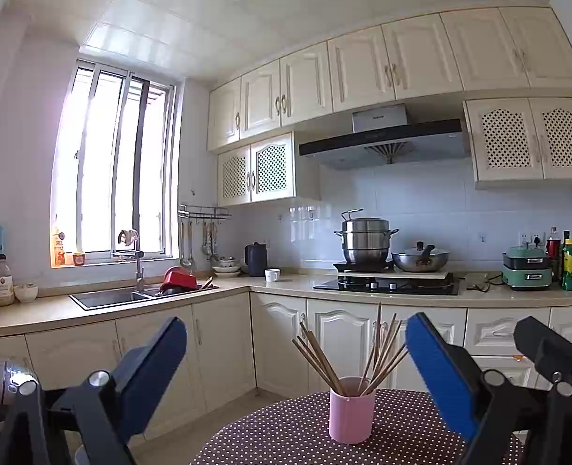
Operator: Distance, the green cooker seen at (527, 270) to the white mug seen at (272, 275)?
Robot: ~1.46 metres
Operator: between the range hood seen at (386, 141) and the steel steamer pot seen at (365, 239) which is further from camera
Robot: the steel steamer pot
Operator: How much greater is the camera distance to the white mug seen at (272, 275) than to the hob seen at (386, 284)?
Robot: ~0.45 metres
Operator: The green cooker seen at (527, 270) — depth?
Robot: ~0.94 metres
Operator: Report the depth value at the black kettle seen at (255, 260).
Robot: ~2.10 metres
